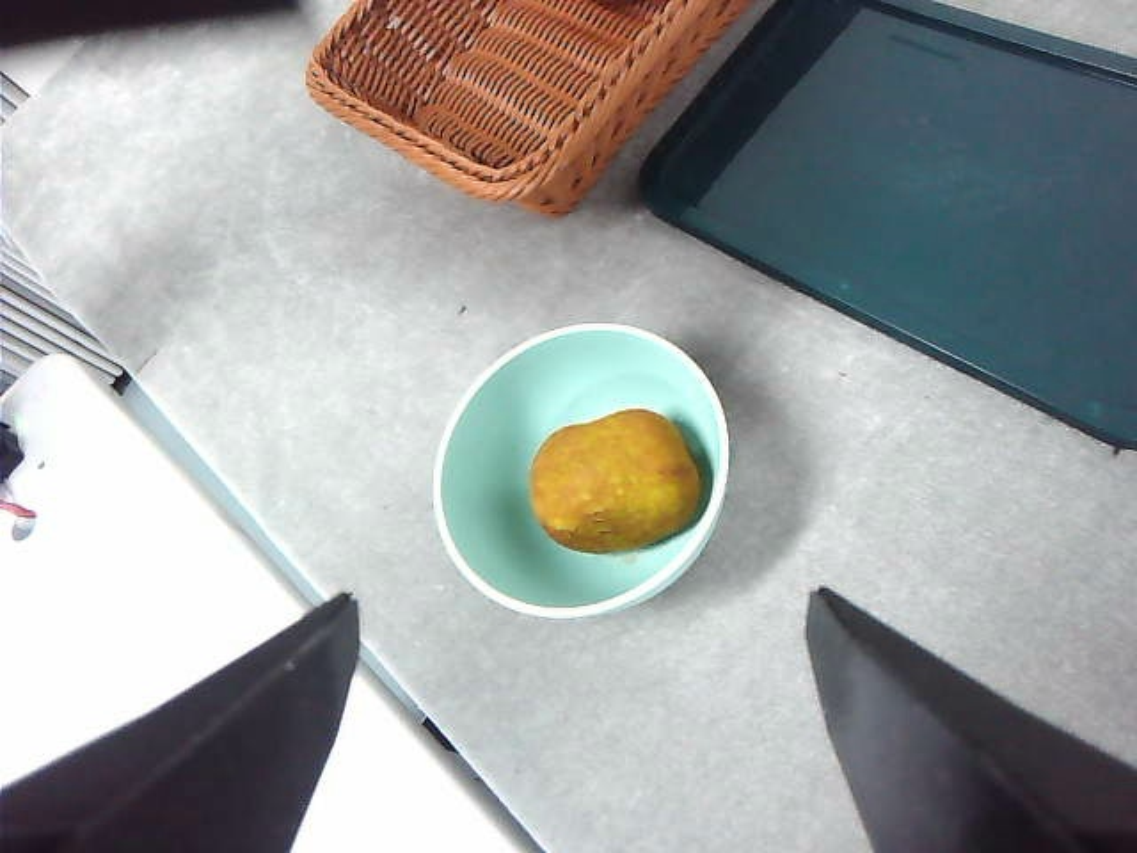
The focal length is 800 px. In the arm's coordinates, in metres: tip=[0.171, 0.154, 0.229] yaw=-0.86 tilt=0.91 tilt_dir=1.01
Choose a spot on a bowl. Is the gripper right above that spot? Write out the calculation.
Bowl: at (489, 454)
Going straight down, the gripper lands at: (779, 751)
Offset right in the picture ≈ -0.106 m
Offset up in the picture ≈ 0.119 m
Picture right, in the arm's axes = (cos(yaw), sin(yaw)) = (cos(-0.86), sin(-0.86)) = (0.652, -0.758)
Picture up, in the arm's axes = (-sin(yaw), cos(yaw)) = (0.758, 0.652)
Move = offset right × picture right + offset up × picture up = -0.106 × (0.652, -0.758) + 0.119 × (0.758, 0.652) = (0.021, 0.158) m
Goal = tip + move = (0.171, 0.154) + (0.021, 0.158) = (0.192, 0.312) m
Distance to move = √(0.021² + 0.158²) = 0.159 m
Lined up (within 0.02 m)? 0.159 ≥ 0.02, so no
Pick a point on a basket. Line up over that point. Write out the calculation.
Basket: at (517, 80)
Going straight down, the gripper lands at: (779, 751)
Offset right in the picture ≈ -0.105 m
Offset up in the picture ≈ 0.357 m
Picture right, in the arm's axes = (cos(yaw), sin(yaw)) = (cos(-0.86), sin(-0.86)) = (0.652, -0.758)
Picture up, in the arm's axes = (-sin(yaw), cos(yaw)) = (0.758, 0.652)
Move = offset right × picture right + offset up × picture up = -0.105 × (0.652, -0.758) + 0.357 × (0.758, 0.652) = (0.202, 0.312) m
Goal = tip + move = (0.171, 0.154) + (0.202, 0.312) = (0.373, 0.466) m
Distance to move = √(0.202² + 0.312²) = 0.372 m
Lined up already (within 0.02 m)? 0.372 ≥ 0.02, so no
